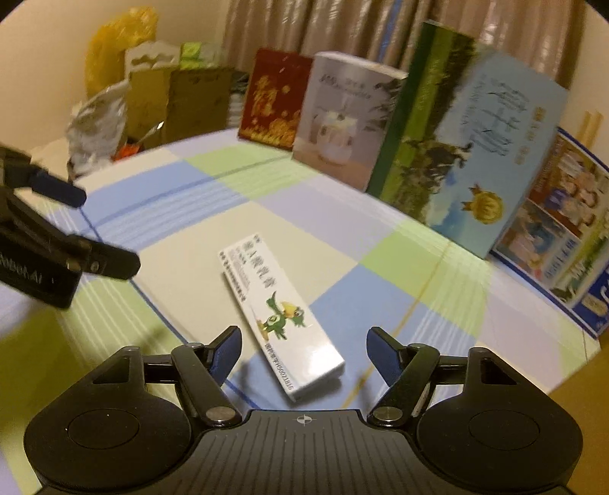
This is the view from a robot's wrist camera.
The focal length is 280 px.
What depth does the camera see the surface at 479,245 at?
0.339 meters

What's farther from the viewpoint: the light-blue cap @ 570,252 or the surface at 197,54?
Not in this picture

